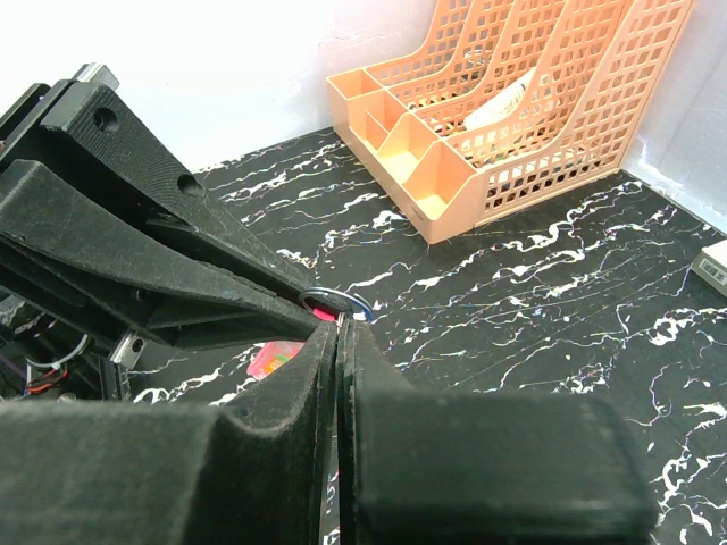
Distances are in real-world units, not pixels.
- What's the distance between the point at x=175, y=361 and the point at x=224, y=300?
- About 36.4 cm.
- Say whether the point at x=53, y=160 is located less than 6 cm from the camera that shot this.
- No.
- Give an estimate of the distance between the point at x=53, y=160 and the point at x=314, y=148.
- About 61.8 cm.
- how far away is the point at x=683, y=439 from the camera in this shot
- About 39.0 cm.
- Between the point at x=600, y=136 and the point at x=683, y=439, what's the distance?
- About 37.3 cm.
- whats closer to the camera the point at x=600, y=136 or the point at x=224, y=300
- The point at x=224, y=300.
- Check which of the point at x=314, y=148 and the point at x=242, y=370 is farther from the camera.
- The point at x=314, y=148.
